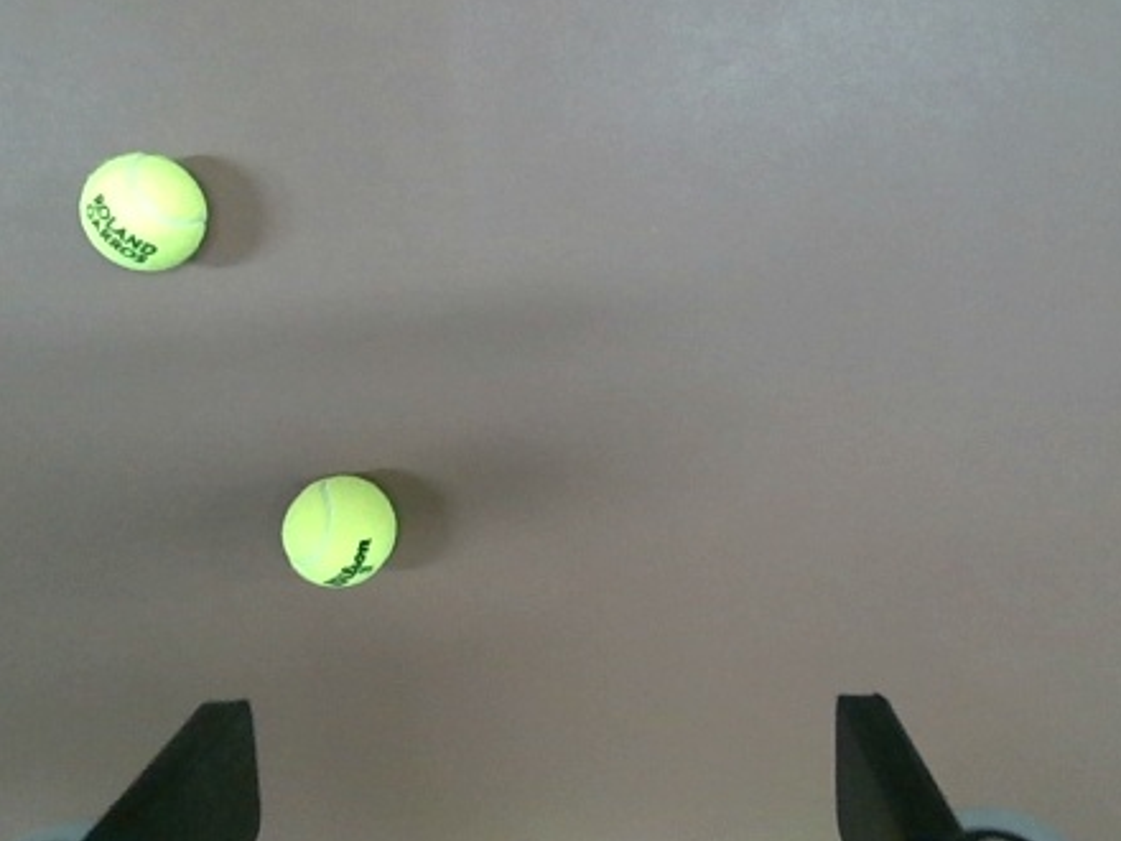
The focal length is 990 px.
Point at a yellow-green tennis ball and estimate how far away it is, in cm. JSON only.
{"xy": [143, 210], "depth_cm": 54.9}
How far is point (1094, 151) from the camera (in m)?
0.584
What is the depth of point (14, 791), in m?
0.696
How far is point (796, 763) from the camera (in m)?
0.674
